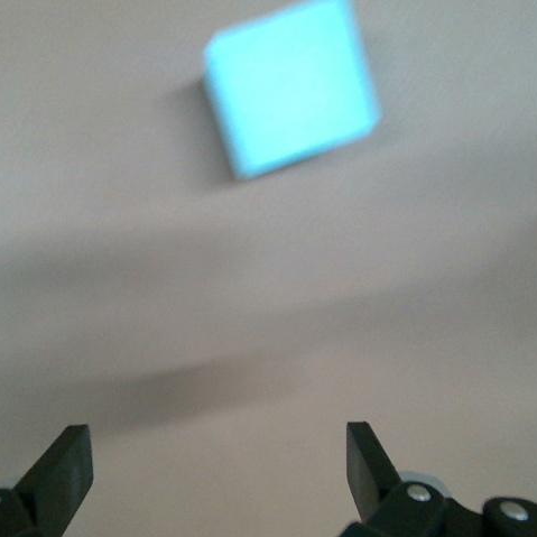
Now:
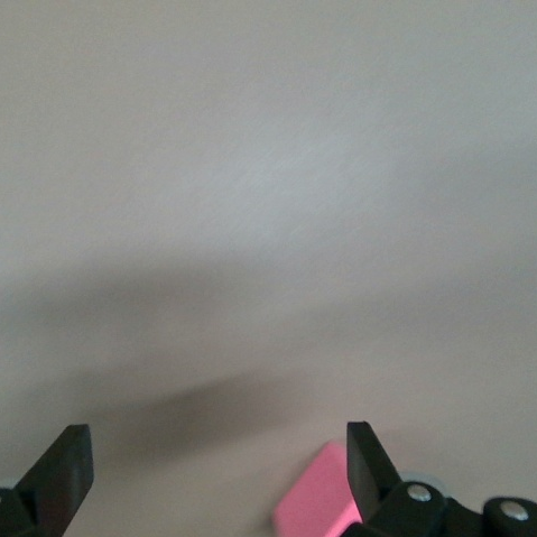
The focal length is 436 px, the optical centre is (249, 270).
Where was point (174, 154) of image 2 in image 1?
out of view
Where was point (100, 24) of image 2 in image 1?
out of view
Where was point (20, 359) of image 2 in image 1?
[376, 52]
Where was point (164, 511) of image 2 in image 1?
[483, 235]
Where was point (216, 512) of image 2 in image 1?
[531, 242]
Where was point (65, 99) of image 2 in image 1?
out of view
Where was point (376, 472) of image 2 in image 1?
on the gripper
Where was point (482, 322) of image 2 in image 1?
out of view
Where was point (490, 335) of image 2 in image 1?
out of view
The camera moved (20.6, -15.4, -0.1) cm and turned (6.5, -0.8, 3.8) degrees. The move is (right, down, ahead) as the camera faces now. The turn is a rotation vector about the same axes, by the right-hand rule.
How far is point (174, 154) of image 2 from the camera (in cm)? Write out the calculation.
In image 1: out of view, so can't triangulate
Depth ~ 25.6 cm
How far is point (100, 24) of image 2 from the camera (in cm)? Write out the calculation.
In image 1: out of view, so can't triangulate
Depth ~ 24.6 cm
